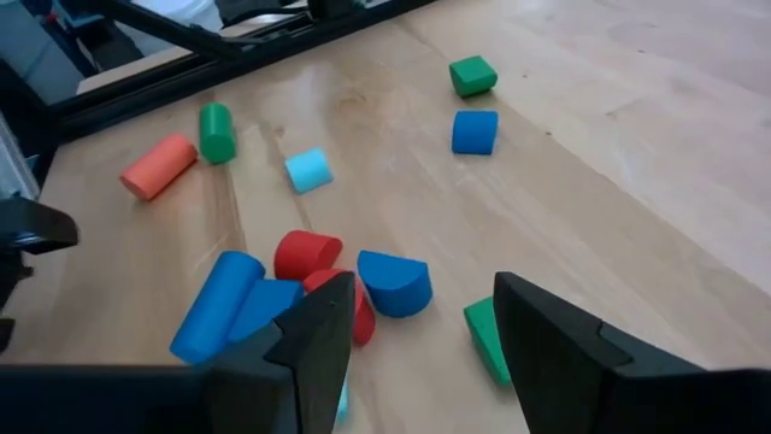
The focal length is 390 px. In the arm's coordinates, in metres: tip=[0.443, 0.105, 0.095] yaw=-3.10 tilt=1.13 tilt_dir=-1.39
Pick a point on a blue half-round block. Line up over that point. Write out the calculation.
Blue half-round block: at (396, 283)
Spot straight below the gripper: (467, 402)
Gap right in the picture: about -0.025 m
Gap up in the picture: about 0.049 m
Picture right, in the arm's axes = (cos(yaw), sin(yaw)) = (cos(-3.10), sin(-3.10)) = (-0.999, -0.042)
Picture up, in the arm's axes = (-sin(yaw), cos(yaw)) = (0.042, -0.999)
Move = gap right * picture right + gap up * picture up = -0.025 * (-0.999, -0.042) + 0.049 * (0.042, -0.999) = (0.027, -0.048) m
Target = tip + move = (0.443, 0.105) + (0.027, -0.048) = (0.470, 0.057) m
Length of the move = sqrt(0.027^2 + (-0.048)^2) = 0.055 m
Already lined up (within 0.02 m)? 0.055 >= 0.02, so no
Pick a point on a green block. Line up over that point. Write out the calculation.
Green block: at (482, 338)
Spot straight below the gripper: (467, 402)
Gap right in the picture: about 0.012 m
Gap up in the picture: about 0.021 m
Picture right, in the arm's axes = (cos(yaw), sin(yaw)) = (cos(-3.10), sin(-3.10)) = (-0.999, -0.042)
Picture up, in the arm's axes = (-sin(yaw), cos(yaw)) = (0.042, -0.999)
Move = gap right * picture right + gap up * picture up = 0.012 * (-0.999, -0.042) + 0.021 * (0.042, -0.999) = (-0.011, -0.021) m
Target = tip + move = (0.443, 0.105) + (-0.011, -0.021) = (0.432, 0.084) m
Length of the move = sqrt((-0.011)^2 + (-0.021)^2) = 0.024 m
Already lined up (within 0.02 m)? 0.024 >= 0.02, so no
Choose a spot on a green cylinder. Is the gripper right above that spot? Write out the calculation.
Green cylinder: at (215, 130)
Spot straight below the gripper: (467, 402)
Gap right in the picture: about -0.183 m
Gap up in the picture: about 0.226 m
Picture right, in the arm's axes = (cos(yaw), sin(yaw)) = (cos(-3.10), sin(-3.10)) = (-0.999, -0.042)
Picture up, in the arm's axes = (-sin(yaw), cos(yaw)) = (0.042, -0.999)
Move = gap right * picture right + gap up * picture up = -0.183 * (-0.999, -0.042) + 0.226 * (0.042, -0.999) = (0.192, -0.218) m
Target = tip + move = (0.443, 0.105) + (0.192, -0.218) = (0.635, -0.113) m
Length of the move = sqrt(0.192^2 + (-0.218)^2) = 0.290 m
Lined up (within 0.02 m)? 0.290 >= 0.02, so no
